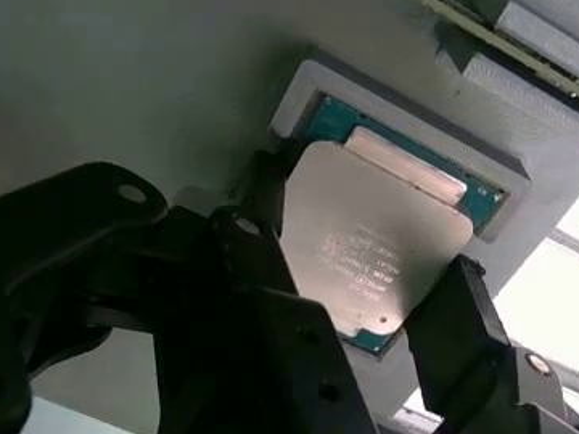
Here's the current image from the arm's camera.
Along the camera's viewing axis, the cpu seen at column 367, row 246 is 0.143 meters out.
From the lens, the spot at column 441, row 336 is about 0.137 meters away.
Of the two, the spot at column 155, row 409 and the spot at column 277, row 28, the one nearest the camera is the spot at column 277, row 28.
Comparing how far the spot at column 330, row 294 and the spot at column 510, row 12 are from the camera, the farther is the spot at column 330, row 294.
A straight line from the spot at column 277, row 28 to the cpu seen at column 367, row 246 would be 0.051 meters long.
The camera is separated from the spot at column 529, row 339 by 0.181 meters.
